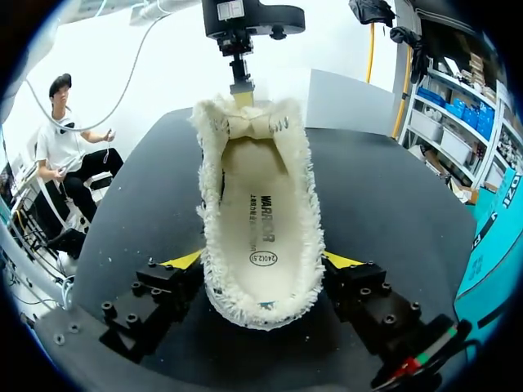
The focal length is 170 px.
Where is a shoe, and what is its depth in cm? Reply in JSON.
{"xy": [262, 290], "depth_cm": 8.4}
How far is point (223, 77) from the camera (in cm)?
114.1
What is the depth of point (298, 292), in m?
0.072
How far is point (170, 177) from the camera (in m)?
0.206
